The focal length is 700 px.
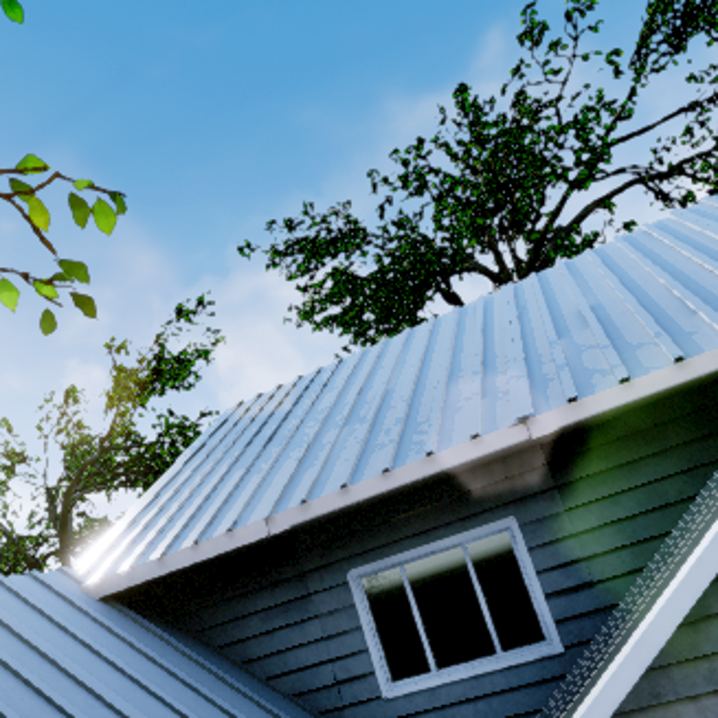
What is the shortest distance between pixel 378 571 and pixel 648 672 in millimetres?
4072

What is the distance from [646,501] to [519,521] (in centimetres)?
125

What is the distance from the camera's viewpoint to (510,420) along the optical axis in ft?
22.9

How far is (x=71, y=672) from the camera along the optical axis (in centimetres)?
645

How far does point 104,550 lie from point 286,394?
15.7 feet

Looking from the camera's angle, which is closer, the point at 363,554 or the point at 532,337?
the point at 363,554

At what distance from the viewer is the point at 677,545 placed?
16.2 ft

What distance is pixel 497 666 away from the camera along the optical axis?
7.01 meters

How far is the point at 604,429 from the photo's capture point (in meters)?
7.09

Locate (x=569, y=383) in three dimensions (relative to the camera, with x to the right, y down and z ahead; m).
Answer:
(2.11, 0.27, 7.02)

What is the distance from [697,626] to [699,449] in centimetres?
322

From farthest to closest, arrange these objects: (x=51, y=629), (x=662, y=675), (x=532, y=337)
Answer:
1. (x=532, y=337)
2. (x=51, y=629)
3. (x=662, y=675)

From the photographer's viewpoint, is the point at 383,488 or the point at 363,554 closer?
the point at 383,488

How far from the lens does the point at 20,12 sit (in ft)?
12.4

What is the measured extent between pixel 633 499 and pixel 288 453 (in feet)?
14.9

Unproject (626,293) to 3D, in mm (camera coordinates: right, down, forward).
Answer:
(3381, -798, 8934)

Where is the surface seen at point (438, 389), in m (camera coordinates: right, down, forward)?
(1.00, 0.42, 8.87)

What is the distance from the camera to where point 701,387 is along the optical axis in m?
6.85

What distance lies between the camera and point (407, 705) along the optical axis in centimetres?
727

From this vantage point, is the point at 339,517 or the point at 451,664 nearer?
the point at 451,664

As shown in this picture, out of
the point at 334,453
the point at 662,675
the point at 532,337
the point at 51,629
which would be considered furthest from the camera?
the point at 532,337

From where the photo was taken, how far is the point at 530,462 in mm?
7298

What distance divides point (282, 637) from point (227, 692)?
0.87 metres
